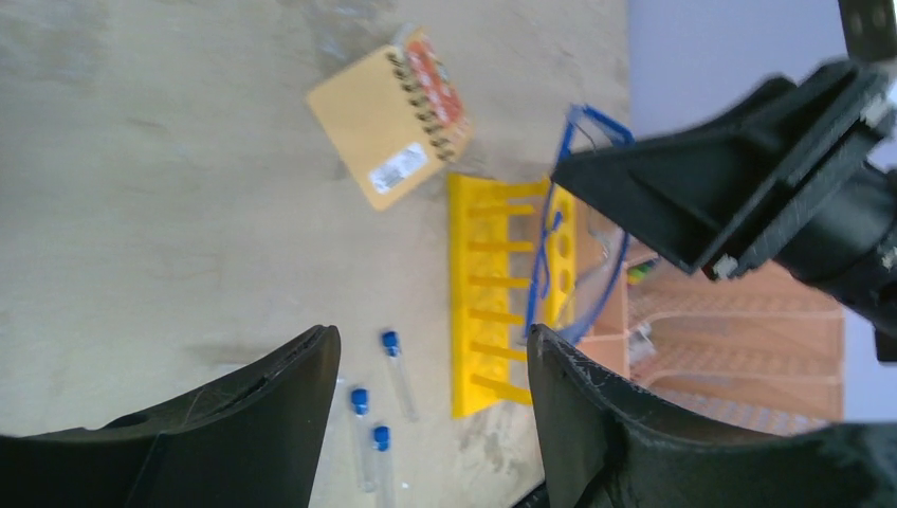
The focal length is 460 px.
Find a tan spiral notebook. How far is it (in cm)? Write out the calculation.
Location: (387, 106)
Edge pixels: (360, 61), (434, 173)
Apparent span = √((434 - 360)² + (173 - 61)²) = 134 px
True span ≈ 10.4 cm
Depth = focal length · true span / apparent span = 460 · 10.4 / 134 = 35.7 cm
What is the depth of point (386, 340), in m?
0.37
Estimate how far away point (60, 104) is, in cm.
22.5
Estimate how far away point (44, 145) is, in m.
0.22
